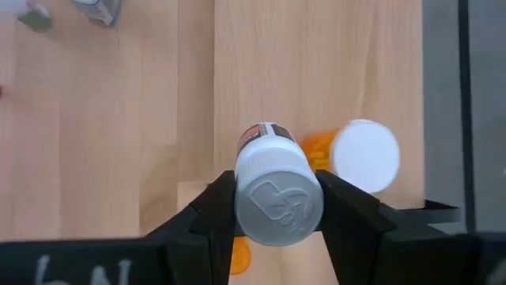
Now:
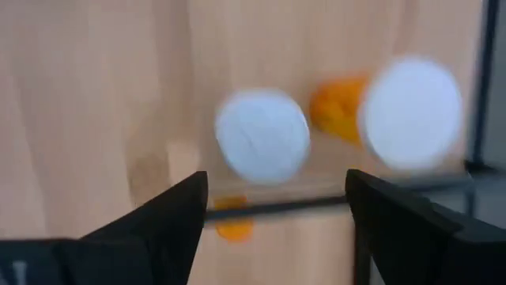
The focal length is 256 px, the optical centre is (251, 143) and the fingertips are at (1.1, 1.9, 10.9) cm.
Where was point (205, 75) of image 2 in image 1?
[220, 125]
